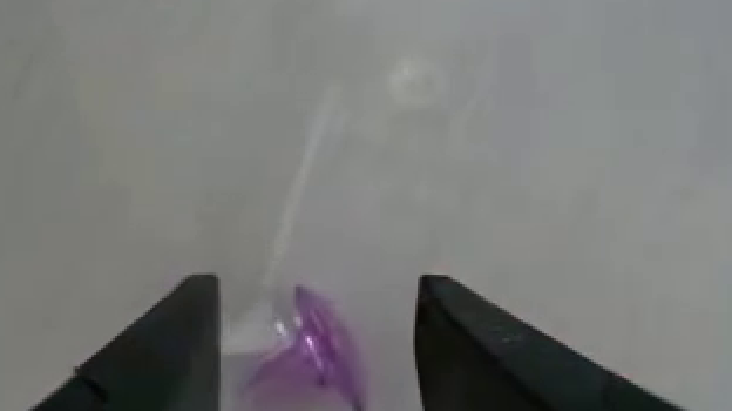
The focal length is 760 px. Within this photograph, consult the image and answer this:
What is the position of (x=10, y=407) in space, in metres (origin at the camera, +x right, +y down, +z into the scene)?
(-0.065, 0.037, 0.133)

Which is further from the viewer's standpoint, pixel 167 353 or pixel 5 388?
pixel 5 388

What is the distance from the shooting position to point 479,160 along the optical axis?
14.9 centimetres

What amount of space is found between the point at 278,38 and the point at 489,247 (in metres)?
0.06

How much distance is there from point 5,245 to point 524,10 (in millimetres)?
112

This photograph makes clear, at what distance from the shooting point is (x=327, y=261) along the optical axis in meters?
0.14

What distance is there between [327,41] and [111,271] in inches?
2.44

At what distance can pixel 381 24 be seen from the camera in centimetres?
15.5

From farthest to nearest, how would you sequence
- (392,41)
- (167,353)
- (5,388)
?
1. (392,41)
2. (5,388)
3. (167,353)

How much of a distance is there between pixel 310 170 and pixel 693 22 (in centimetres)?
8.0

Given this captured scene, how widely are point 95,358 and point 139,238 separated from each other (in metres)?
0.07

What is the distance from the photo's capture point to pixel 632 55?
155 millimetres

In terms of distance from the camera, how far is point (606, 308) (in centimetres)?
14.3

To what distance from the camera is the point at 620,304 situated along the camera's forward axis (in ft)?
0.47

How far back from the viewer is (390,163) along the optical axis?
148 mm

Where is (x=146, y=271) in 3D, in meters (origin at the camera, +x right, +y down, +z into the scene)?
(-0.041, 0.012, 0.140)

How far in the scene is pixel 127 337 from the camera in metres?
0.08

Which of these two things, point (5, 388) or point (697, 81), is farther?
point (697, 81)

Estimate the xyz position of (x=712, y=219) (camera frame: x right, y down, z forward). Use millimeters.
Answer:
(62, 2, 148)

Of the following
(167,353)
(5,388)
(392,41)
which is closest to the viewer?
(167,353)

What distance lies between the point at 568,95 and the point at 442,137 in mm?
26

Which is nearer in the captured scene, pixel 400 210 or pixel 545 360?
pixel 545 360

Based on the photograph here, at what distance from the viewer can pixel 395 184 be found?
0.15 m
